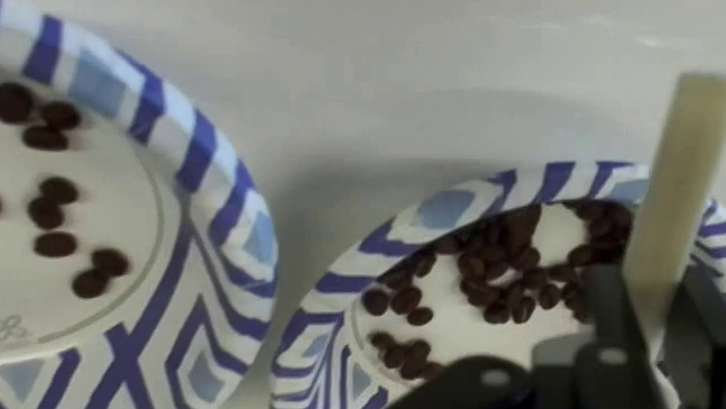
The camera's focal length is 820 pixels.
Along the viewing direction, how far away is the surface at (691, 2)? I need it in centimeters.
21.3 cm
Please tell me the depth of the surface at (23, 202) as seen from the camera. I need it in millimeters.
216 mm
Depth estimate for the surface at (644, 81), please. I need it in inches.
8.9 in
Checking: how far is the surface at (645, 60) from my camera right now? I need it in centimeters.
22.3 cm
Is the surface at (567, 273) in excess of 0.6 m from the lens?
no
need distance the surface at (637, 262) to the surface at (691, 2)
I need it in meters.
0.096 m
